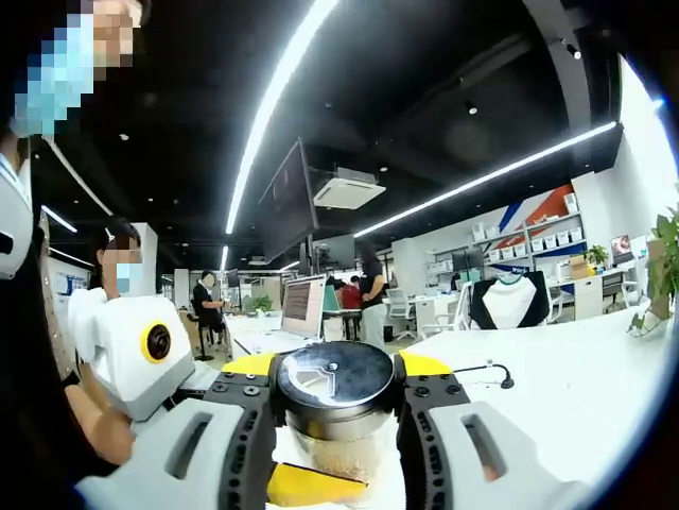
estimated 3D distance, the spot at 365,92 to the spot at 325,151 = 1.11 metres
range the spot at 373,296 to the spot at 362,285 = 0.19 metres
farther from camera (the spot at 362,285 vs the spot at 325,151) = The spot at 325,151
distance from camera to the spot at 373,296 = 2.25 metres
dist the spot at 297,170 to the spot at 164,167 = 3.12 metres
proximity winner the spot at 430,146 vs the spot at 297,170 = The spot at 297,170
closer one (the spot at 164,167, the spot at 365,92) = The spot at 365,92
